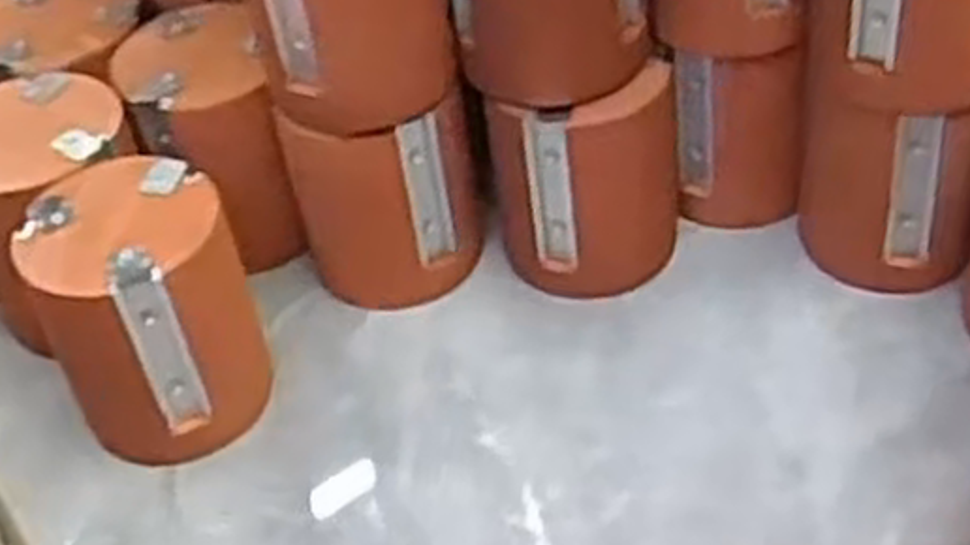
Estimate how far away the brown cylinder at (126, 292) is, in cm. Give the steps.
Edge pixels: (90, 166), (209, 456)
Physical span ≈ 12.7 cm
Span in the image = √((209 − 90)² + (456 − 166)²) = 313 px
Focal length ≈ 1450 px
Depth = focal length × physical span / span in the image = 1450 × 12.7 / 313 = 58.8 cm
